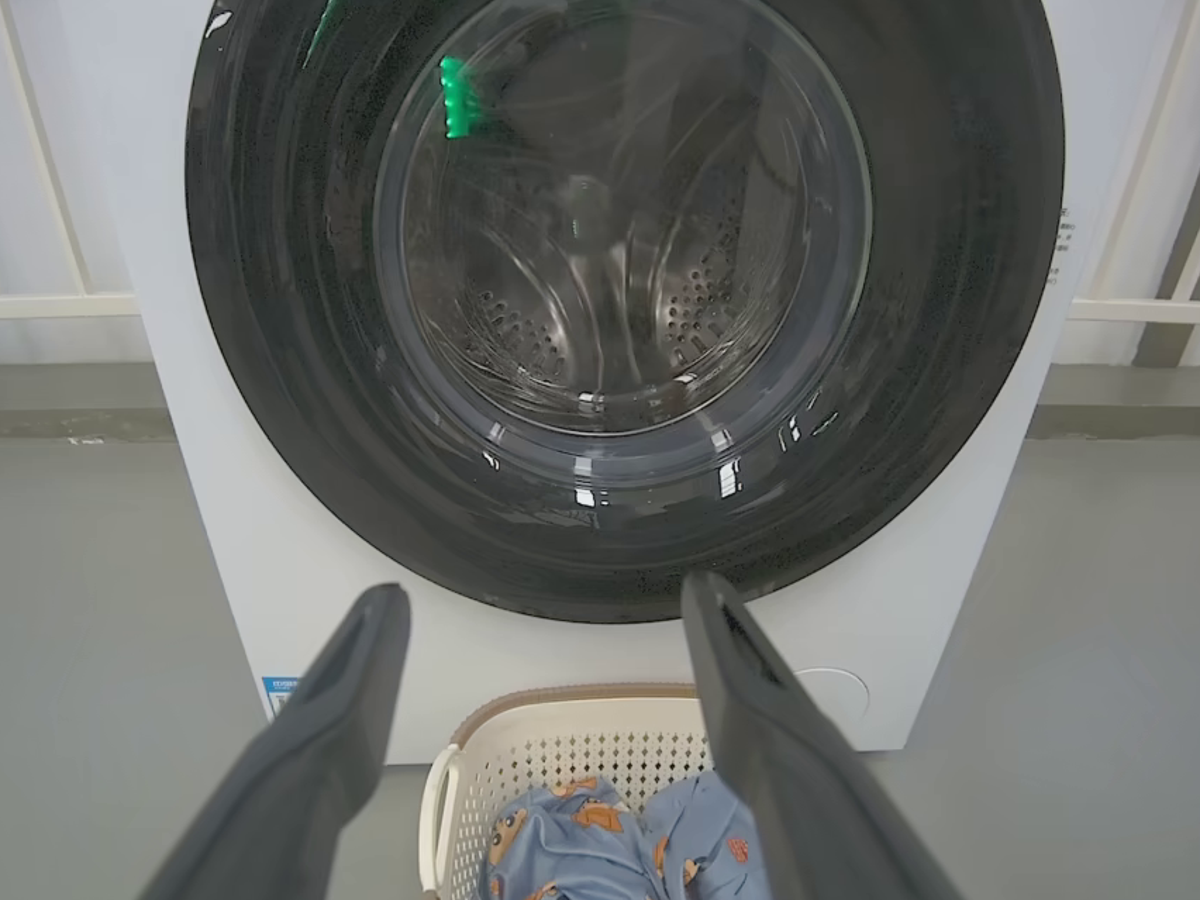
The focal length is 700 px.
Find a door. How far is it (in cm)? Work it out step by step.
Position in the image: (934, 337)
Opposite edges: (204, 303), (1038, 303)
Apparent span = 1038 - 204 = 834 px
True span ≈ 48.0 cm
Distance from the camera = focal length · true span / apparent span = 700 · 48.0 / 834 = 40.3 cm
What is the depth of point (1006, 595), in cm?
90.0
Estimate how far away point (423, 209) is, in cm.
42.4
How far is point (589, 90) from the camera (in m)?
0.40
